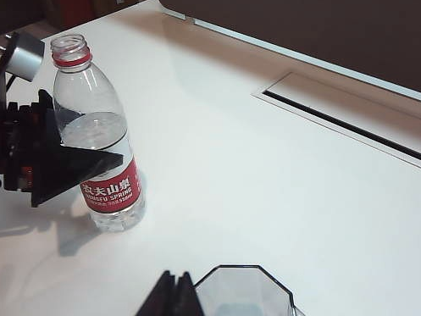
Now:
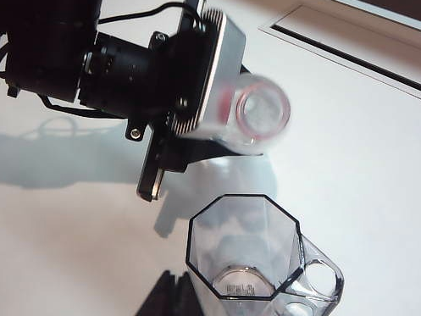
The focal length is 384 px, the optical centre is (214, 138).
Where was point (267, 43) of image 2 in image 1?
[259, 108]
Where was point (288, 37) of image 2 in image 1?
[279, 102]
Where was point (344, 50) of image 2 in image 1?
[332, 115]
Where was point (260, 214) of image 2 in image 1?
[254, 285]
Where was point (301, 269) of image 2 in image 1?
out of view
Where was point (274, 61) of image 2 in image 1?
[267, 125]
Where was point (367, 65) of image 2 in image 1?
[354, 129]
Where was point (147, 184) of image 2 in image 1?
moved
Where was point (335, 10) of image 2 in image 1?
[323, 77]
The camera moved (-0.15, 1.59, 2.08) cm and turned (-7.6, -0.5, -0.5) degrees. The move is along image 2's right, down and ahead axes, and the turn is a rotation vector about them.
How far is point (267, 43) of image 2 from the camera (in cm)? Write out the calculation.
Same point in image 1: (259, 108)
Lens distortion: small
With the camera's turn undone = (259, 108) rotated by (7.6, 0.5, 0.5) degrees = (264, 56)
Shift in y = 56 - 43 = 13 px
Pixels from centre = 56 - 138 = -82 px
Depth = (focal length · move down - pixels from centre · move ahead) / shift = (384 · 1.59 - (-82) · 2.08) / 13 = (610.56 - (-170.56)) / 13 = 781.12 / 13 = 60.1 cm
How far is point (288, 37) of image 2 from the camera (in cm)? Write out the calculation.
Same point in image 1: (279, 102)
Lens distortion: small
With the camera's turn undone = (279, 102) rotated by (7.6, 0.5, 0.5) degrees = (284, 50)
Shift in y = 50 - 37 = 13 px
Pixels from centre = 50 - 138 = -88 px
Depth = (focal length · move down - pixels from centre · move ahead) / shift = (384 · 1.59 - (-88) · 2.08) / 13 = (610.56 - (-183.04)) / 13 = 793.6 / 13 = 61.0 cm
